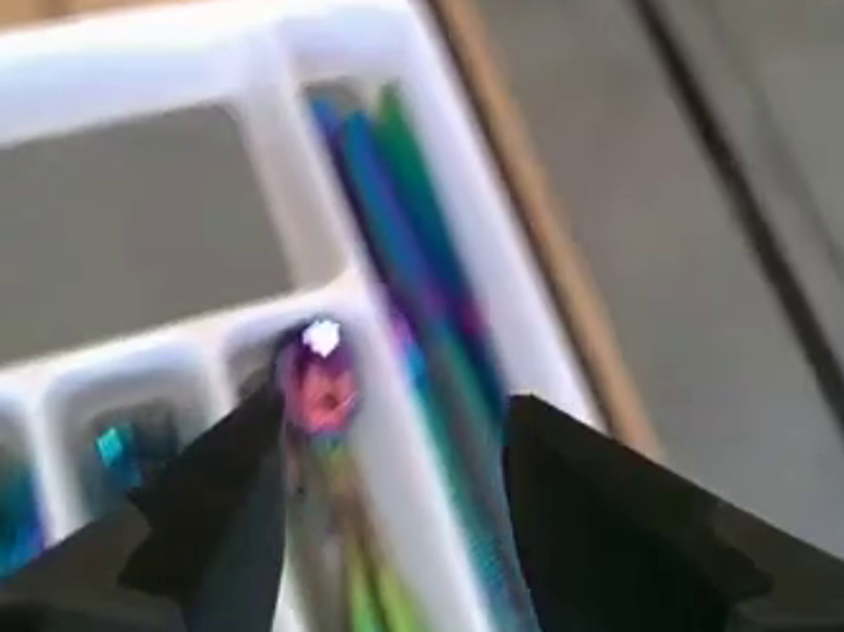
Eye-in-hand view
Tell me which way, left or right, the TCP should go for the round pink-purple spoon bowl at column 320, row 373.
left
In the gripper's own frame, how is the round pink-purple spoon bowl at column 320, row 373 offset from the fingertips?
Left 1.1 centimeters / down 7.7 centimeters / forward 17.5 centimeters.
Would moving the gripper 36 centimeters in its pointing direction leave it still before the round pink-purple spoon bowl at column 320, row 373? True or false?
False.
